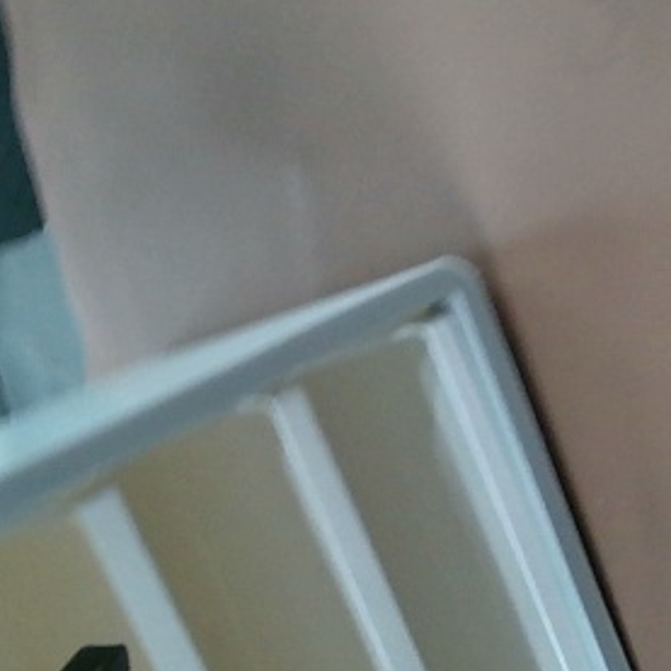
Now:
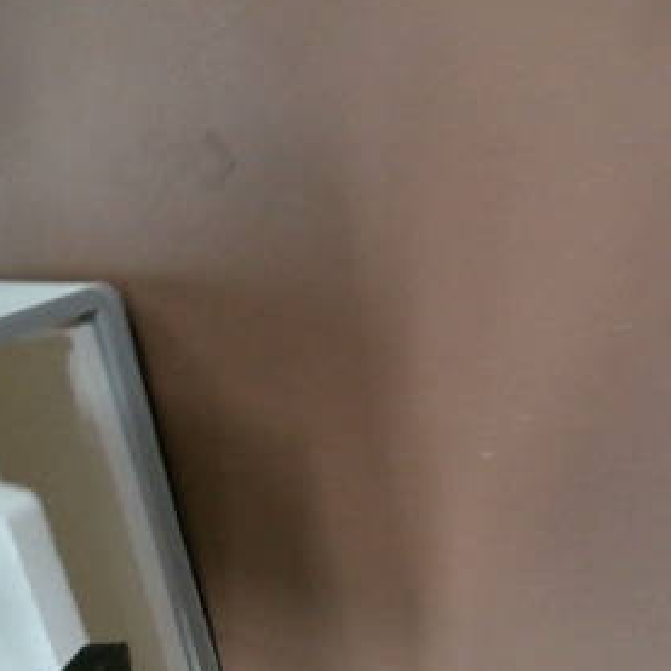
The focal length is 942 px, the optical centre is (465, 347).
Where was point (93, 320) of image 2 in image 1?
[448, 311]
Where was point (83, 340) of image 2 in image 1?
[439, 338]
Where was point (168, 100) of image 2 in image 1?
out of view
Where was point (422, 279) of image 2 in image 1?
out of view
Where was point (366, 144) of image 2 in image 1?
out of view
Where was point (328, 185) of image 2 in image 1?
out of view
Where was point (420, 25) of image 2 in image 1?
out of view
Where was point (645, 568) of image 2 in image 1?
out of view
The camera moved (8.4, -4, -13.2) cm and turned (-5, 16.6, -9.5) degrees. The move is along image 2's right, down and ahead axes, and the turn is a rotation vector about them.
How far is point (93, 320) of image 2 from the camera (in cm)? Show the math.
Same point in image 1: (448, 311)
Lens distortion: small
Corrected for the turn = (448, 311) rotated by (5, -16.6, 9.5) degrees = (179, 198)
Shift in y = 198 - 320 = -122 px
Pixels from centre = 198 - 347 = -149 px
Depth = (focal length * move down - pixels from centre * move ahead) / shift = (942 * (-4) - (-149) * (-13.2)) / (-122) = (-3768 - 1966.8) / (-122) = -5734.8 / (-122) = 47.0 cm
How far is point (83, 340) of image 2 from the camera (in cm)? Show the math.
Same point in image 1: (439, 338)
Lens distortion: small
Corrected for the turn = (439, 338) rotated by (5, -16.6, 9.5) degrees = (165, 225)
Shift in y = 225 - 340 = -115 px
Pixels from centre = 225 - 347 = -122 px
Depth = (focal length * move down - pixels from centre * move ahead) / shift = (942 * (-4) - (-122) * (-13.2)) / (-115) = (-3768 - 1610.4) / (-115) = -5378.4 / (-115) = 46.8 cm
